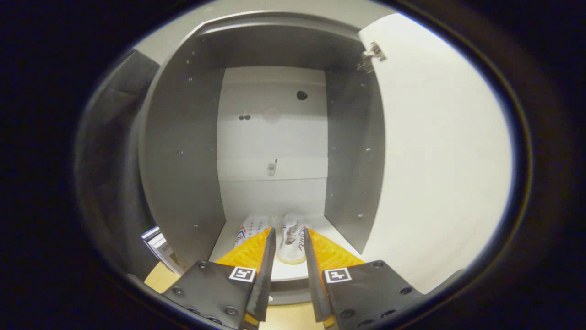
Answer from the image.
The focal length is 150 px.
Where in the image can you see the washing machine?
The camera can't see the washing machine from here.
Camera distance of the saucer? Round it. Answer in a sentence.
There isn't a saucer in this view.
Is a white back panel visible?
Yes.
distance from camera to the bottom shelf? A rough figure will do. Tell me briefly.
About 361 mm from the camera.
